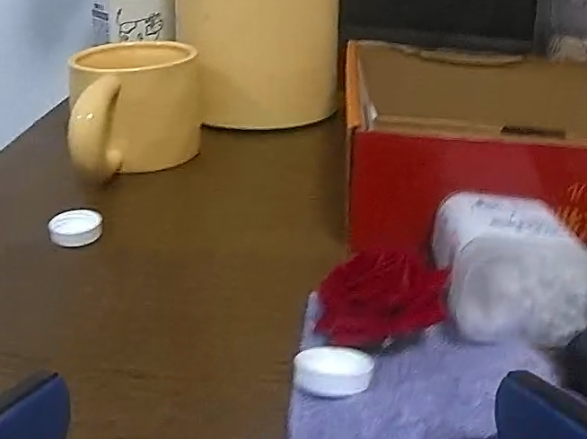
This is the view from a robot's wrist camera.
Question: Which way should the yellow mug be pushed to move it toward the middle of the photo, right or left?
Answer: right

Question: If I want to set a napkin beside the rose near (380, 295) on the side away from the yellow mug, which side of the rose near (380, 295) is that in the image, right or left?
Answer: right

Question: Would making a life-size cutout of the rose near (380, 295) as large as the yellow mug really is require scaling it up?
Answer: yes

Question: In a coordinate system for this image where y increases upward, would the white cap near (330, 372) get a lower y value than the yellow mug?
Answer: yes

Question: Would it be wrong to call the yellow mug the smaller one compared with the rose near (380, 295)?
Answer: yes

